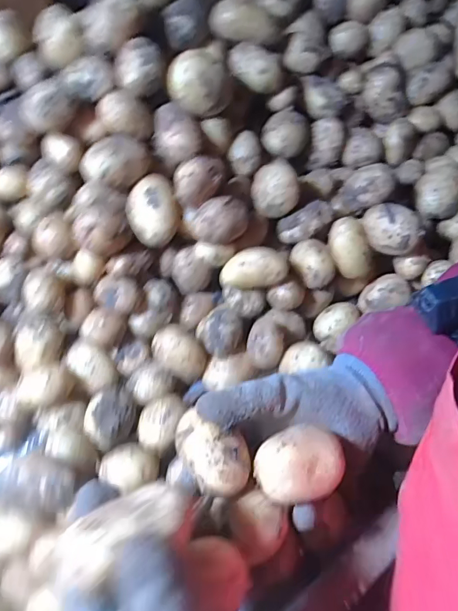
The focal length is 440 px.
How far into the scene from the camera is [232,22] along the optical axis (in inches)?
19.00

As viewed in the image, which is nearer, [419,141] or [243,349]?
[243,349]

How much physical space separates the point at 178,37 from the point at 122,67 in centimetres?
9.5

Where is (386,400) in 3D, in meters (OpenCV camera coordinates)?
(0.115, 0.070, 0.321)

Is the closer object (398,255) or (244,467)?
(244,467)

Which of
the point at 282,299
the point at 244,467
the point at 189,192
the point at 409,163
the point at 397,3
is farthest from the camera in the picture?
the point at 397,3

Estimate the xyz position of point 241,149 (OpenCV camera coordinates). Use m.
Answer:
(0.014, -0.175, 0.501)

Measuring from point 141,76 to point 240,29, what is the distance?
14.1cm

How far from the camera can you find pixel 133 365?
0.467 metres

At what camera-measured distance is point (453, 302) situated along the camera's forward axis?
30.3 centimetres

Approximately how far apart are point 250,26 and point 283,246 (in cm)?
24.1

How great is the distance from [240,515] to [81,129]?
1.284 feet

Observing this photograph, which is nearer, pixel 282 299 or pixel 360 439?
pixel 360 439

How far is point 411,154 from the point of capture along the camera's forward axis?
583mm

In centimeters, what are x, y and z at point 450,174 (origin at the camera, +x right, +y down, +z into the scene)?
(25.6, -15.2, 52.0)

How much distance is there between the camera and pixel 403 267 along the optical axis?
18.84 inches

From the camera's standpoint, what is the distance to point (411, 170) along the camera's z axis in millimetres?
547

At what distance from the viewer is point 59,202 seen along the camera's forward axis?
1.580 ft

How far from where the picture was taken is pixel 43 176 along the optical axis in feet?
1.509

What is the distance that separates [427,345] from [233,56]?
1.267ft

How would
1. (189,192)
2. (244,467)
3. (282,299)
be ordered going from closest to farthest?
1. (244,467)
2. (189,192)
3. (282,299)

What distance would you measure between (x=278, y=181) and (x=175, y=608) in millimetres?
379

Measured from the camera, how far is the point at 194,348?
44.8 centimetres
